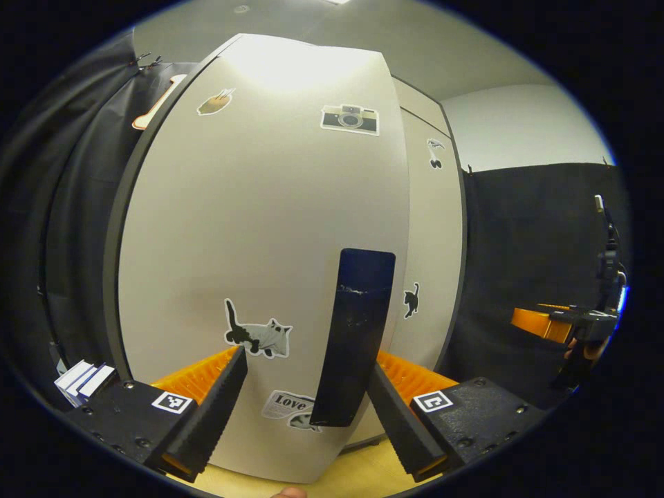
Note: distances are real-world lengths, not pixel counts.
Euclidean distance pixel (151, 281) to pixel (294, 183):
12.7 cm
pixel (303, 318)–pixel (128, 157) distance:
60.0 cm
distance from camera to pixel (294, 183):
13.5 cm
farther object (pixel (128, 157) | pixel (264, 326)):
pixel (128, 157)
